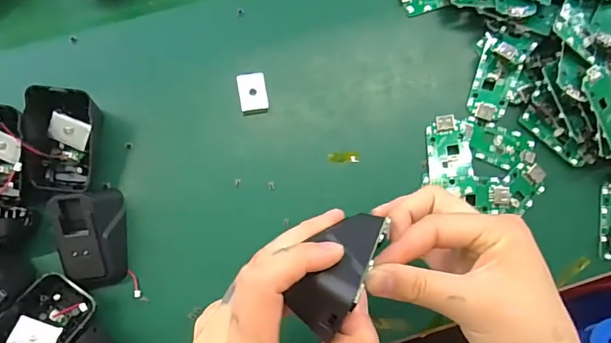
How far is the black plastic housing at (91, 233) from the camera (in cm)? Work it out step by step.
Endpoints: (88, 192), (88, 289)
Physical span ~ 6.8 cm
Span in pixels = 289 - 192 = 97 px
Focal length ~ 440 px
Distance = focal length * physical span / span in pixels = 440 * 6.8 / 97 = 30.8 cm
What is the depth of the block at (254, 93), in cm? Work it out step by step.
Endpoints: (249, 73), (256, 112)
Physical span ~ 3.1 cm
Span in pixels = sqrt((256 - 249)**2 + (112 - 73)**2) = 40 px
Distance = focal length * physical span / span in pixels = 440 * 3.1 / 40 = 34.1 cm
